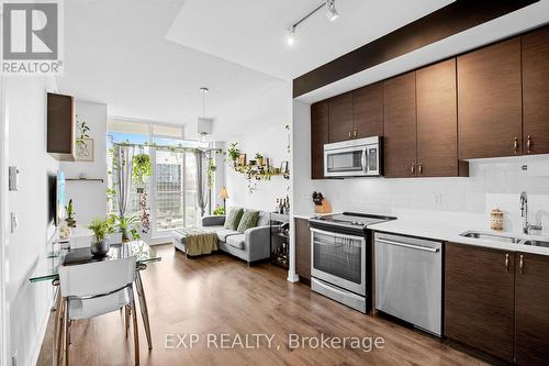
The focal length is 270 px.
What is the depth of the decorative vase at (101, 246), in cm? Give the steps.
Endpoints: (100, 238), (100, 258)
Real size ~ 16.4 cm
Size in pixels = 258 - 238 = 20 px
Depth = focal length * real size / size in pixels = 270 * 16.4 / 20 = 221.4 cm
